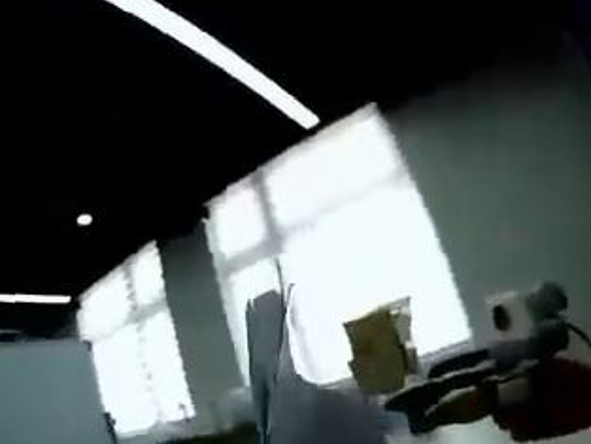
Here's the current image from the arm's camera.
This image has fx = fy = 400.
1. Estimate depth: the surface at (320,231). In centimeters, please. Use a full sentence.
The surface at (320,231) lies at roughly 288.4 centimeters from the camera.
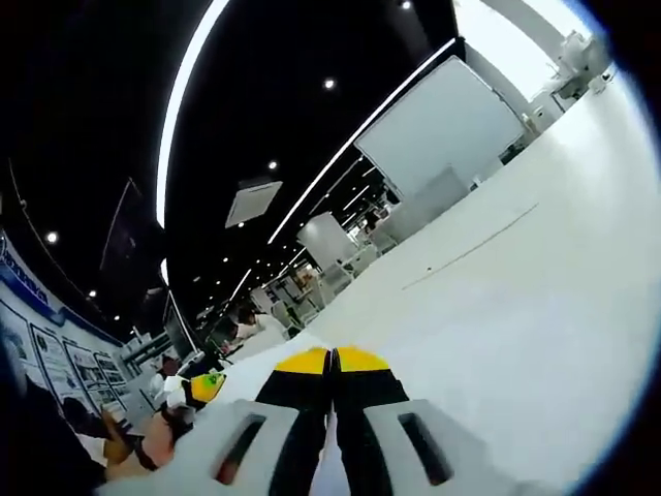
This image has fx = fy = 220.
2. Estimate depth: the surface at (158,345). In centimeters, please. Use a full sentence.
The surface at (158,345) lies at roughly 312.2 centimeters from the camera.
